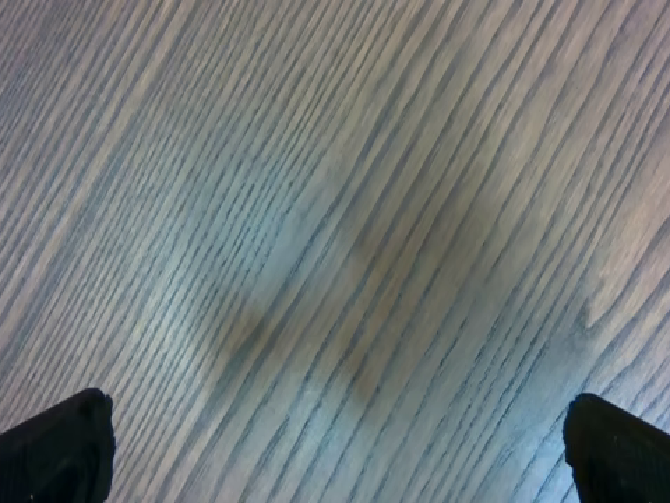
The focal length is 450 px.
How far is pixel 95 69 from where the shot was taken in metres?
0.198

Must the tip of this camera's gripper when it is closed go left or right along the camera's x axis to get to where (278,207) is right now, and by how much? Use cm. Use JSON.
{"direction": "left", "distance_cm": 2.7}

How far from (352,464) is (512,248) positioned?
0.115m

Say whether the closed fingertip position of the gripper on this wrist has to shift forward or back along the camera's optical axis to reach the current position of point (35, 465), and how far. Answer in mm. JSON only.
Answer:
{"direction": "back", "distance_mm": 22}

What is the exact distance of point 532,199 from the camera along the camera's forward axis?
0.192 metres

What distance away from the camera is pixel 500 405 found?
0.191 metres

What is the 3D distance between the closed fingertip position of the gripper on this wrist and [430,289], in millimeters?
107

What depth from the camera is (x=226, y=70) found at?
7.71 inches

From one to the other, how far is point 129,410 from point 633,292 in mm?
223

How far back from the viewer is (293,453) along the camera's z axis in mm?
194

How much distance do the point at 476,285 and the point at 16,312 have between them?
199mm

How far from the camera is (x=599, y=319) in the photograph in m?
0.191

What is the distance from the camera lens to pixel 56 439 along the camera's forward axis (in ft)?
0.254

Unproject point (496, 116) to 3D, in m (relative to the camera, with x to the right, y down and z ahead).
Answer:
(0.070, -0.058, 0.192)

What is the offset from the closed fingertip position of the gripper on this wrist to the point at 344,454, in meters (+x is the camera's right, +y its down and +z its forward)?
(0.001, 0.052, 0.098)

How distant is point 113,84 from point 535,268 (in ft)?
0.651

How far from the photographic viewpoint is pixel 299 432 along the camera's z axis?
194mm

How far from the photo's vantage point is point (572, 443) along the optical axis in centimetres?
9.1

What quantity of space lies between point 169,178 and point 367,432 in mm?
138

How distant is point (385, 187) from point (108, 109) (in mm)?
125

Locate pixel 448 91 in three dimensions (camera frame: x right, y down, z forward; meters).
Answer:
(0.049, -0.069, 0.193)

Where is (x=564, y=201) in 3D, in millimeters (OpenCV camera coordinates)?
(99, -21, 191)
